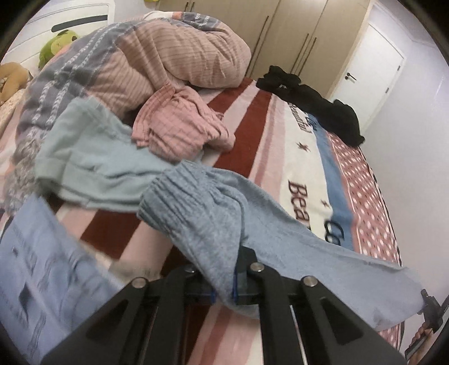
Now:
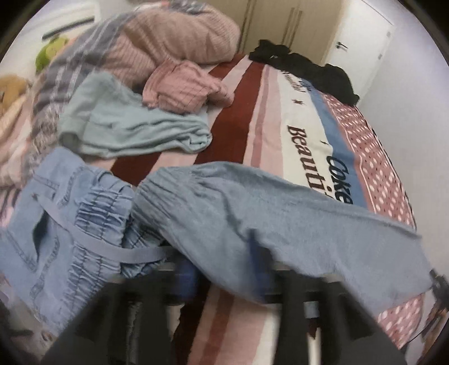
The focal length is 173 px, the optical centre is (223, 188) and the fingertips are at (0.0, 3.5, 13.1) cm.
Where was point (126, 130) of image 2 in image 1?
[109, 177]
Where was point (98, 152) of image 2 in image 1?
[77, 199]
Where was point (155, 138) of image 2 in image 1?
[138, 195]
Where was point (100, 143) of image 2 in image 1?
[80, 190]
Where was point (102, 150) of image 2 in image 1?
[83, 198]
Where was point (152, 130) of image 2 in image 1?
[136, 184]
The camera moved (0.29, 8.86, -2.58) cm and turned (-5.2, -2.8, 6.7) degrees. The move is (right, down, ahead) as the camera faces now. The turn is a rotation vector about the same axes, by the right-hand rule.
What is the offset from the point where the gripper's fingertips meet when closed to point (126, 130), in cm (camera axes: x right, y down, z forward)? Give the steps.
Same point in image 1: (109, 177)
Lens distortion: too large to triangulate
Depth by eye ≈ 26.9 cm
Right of the camera ≈ -17.9 cm
Down from the camera ≈ -10.8 cm
Offset = (right, down, depth) − fingertips = (-17.9, -10.8, 26.9) − (0.0, 3.5, 13.1) = (-17.9, -14.3, 13.8) cm
Between the fingers? no
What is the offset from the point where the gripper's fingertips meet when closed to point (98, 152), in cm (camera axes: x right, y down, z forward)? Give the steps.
Same point in image 1: (77, 199)
Lens distortion: too large to triangulate
Depth by eye ≈ 23.9 cm
Right of the camera ≈ -22.0 cm
Down from the camera ≈ -6.4 cm
Offset = (right, down, depth) − fingertips = (-22.0, -6.4, 23.9) − (0.0, 3.5, 13.1) = (-22.0, -9.9, 10.8) cm
Between the fingers? no
